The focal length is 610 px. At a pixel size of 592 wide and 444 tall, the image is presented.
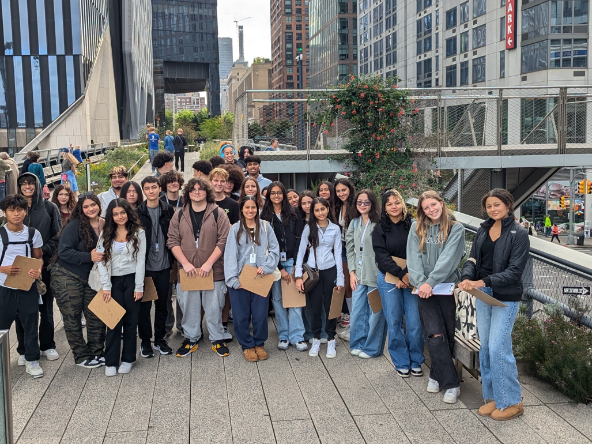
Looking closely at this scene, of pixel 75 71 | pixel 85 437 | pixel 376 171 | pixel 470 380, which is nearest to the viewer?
pixel 85 437

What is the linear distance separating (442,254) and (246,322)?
2.31 m

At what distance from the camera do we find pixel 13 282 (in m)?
5.90

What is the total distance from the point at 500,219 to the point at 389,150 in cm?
832

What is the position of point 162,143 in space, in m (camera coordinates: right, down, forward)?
(-8.13, -4.78, 36.78)

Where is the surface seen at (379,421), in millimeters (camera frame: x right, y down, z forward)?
(681, 1635, 5008)

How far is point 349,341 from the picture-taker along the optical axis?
6.94 m

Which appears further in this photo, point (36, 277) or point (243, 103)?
point (243, 103)

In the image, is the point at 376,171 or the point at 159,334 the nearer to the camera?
the point at 159,334

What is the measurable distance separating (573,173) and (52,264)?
4542 centimetres

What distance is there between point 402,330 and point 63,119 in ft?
129

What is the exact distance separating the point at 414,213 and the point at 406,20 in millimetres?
71480

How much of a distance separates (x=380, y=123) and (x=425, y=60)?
58.9 m

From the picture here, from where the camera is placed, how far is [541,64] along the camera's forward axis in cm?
4747

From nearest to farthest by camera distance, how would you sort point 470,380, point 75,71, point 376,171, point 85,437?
1. point 85,437
2. point 470,380
3. point 376,171
4. point 75,71

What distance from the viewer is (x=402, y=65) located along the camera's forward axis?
75.2 meters

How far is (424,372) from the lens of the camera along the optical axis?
20.1 ft

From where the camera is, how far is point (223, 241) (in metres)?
6.55

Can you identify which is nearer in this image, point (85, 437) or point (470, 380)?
point (85, 437)

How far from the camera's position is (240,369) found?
20.3 feet

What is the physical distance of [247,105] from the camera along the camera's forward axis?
1404 centimetres

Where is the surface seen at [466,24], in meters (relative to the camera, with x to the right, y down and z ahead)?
(16.19, -18.81, 58.29)

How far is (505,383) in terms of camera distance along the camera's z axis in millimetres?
4966
